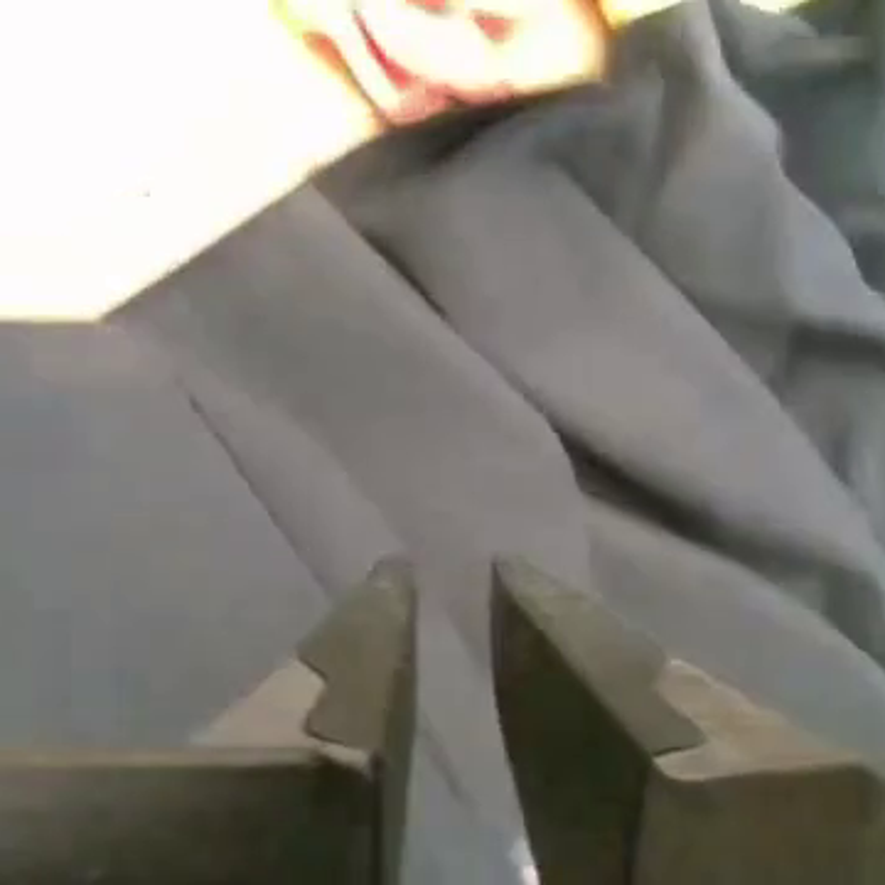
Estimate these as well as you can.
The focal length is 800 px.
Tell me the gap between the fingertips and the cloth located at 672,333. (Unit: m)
About 0.173 meters.
